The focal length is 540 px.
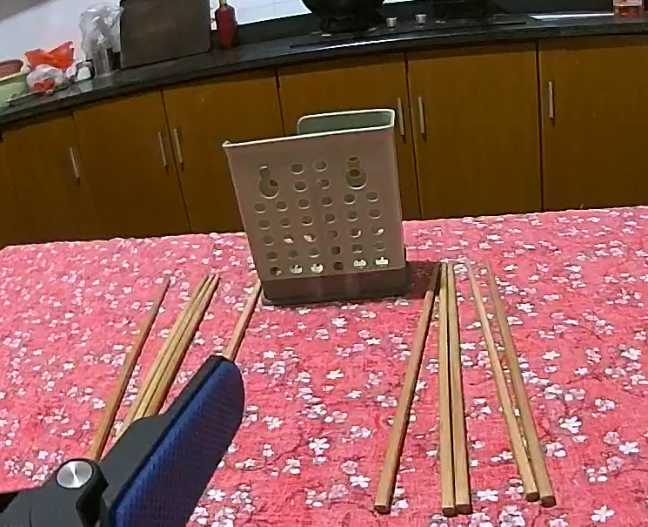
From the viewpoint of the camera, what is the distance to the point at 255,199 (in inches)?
16.68

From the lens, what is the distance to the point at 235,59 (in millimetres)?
1558

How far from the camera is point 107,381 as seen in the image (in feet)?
1.311

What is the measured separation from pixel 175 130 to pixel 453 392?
148.7 cm

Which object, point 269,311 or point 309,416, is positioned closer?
point 309,416

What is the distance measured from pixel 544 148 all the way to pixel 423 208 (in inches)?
16.24

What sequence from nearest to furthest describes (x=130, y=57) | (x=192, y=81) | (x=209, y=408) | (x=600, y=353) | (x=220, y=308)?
1. (x=209, y=408)
2. (x=600, y=353)
3. (x=220, y=308)
4. (x=192, y=81)
5. (x=130, y=57)

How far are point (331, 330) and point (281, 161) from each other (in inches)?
5.24

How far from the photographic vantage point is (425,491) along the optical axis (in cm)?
26.1

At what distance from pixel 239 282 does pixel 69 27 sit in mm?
2193

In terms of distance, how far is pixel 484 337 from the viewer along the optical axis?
0.371 metres

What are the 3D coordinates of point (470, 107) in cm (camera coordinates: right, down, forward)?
(40.9, -44.6, 144.9)

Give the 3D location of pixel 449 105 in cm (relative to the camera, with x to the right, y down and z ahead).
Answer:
(34.9, -44.9, 145.7)

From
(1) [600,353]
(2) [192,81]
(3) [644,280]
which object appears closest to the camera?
(1) [600,353]

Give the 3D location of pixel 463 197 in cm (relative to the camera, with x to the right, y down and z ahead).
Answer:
(41.8, -19.9, 157.3)

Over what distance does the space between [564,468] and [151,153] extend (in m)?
1.634

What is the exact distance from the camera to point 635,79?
4.328ft

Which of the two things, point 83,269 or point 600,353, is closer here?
point 600,353

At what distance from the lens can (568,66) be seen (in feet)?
4.410

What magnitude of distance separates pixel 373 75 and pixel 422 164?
0.300 metres

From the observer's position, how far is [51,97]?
1.725 meters

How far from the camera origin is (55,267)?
621 millimetres

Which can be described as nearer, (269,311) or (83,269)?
(269,311)
